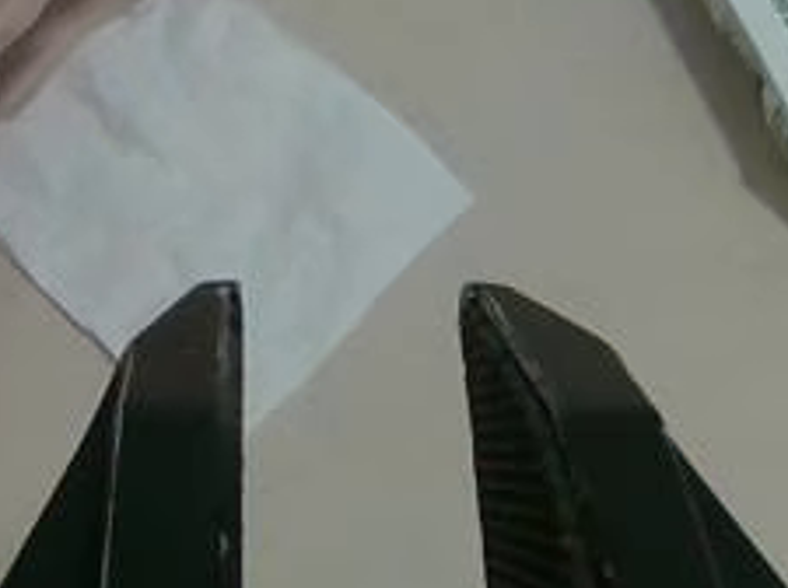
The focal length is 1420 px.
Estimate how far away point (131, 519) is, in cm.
7.9
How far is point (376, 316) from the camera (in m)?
0.361
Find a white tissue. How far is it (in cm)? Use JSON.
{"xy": [190, 148], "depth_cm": 38.1}
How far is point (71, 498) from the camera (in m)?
0.085
